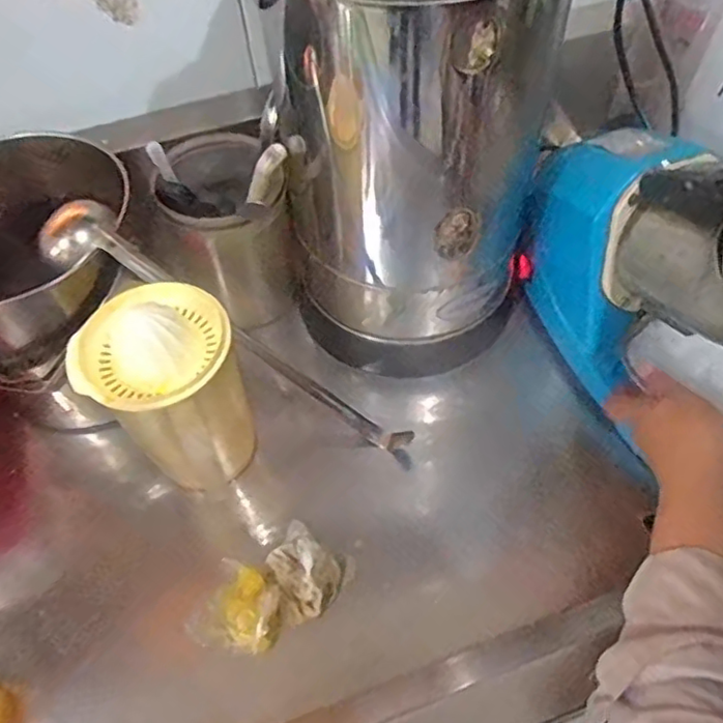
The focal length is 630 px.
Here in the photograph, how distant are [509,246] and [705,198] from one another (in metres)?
0.187

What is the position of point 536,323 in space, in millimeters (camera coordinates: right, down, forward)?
(187, -40, 678)

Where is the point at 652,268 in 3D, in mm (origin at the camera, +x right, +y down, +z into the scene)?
(236, -75, 514)

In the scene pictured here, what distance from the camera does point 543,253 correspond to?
0.625m

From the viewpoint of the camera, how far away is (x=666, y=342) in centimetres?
56.6

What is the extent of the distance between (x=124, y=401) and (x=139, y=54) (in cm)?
35.2

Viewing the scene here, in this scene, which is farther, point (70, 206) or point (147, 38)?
point (147, 38)

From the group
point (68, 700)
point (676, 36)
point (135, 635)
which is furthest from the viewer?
point (676, 36)

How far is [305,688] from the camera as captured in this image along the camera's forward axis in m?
0.612

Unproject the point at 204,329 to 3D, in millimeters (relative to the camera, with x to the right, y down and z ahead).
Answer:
(-122, -25, 492)

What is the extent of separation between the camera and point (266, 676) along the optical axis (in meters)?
0.601

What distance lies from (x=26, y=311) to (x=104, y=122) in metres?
0.216

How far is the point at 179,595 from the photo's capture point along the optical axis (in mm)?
621

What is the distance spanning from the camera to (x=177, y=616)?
601 millimetres

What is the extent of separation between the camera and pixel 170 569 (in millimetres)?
637

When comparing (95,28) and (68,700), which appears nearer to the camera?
(68,700)

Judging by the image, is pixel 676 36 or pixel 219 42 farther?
pixel 676 36

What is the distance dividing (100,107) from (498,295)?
16.79 inches

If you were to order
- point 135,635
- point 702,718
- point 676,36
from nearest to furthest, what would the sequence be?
point 702,718 → point 135,635 → point 676,36

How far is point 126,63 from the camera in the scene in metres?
0.595

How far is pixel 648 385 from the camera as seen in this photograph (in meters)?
0.512

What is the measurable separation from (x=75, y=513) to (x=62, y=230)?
0.333 m

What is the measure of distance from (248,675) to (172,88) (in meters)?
0.571
